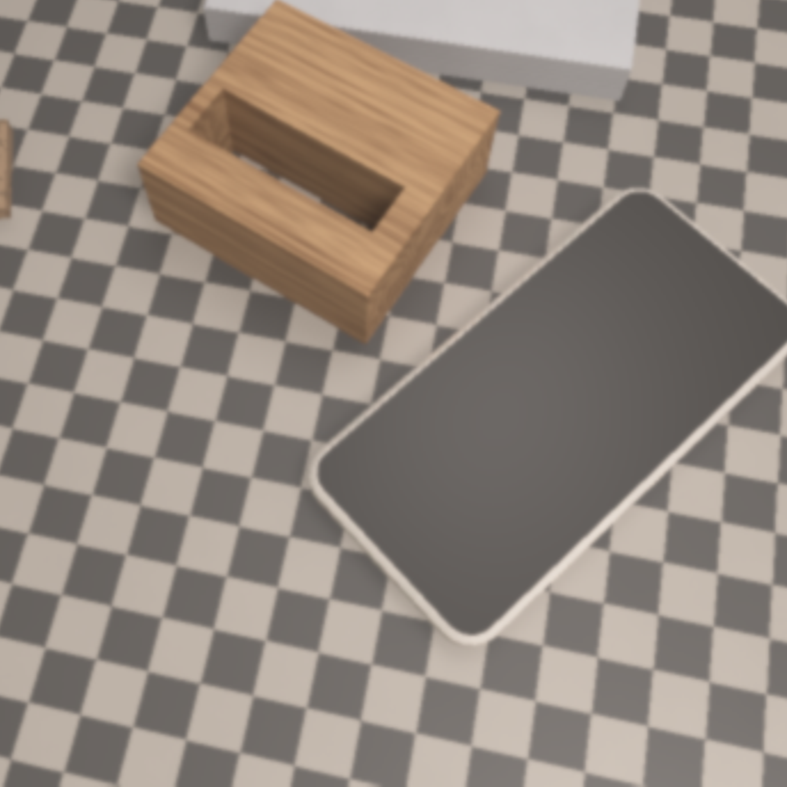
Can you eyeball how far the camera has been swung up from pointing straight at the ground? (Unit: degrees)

21°

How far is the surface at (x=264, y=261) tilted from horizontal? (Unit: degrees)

90°

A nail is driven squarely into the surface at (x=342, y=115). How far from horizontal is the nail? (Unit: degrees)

90°

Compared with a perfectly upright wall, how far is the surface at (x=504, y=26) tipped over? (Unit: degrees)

90°

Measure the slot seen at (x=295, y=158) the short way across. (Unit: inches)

0.7 inches

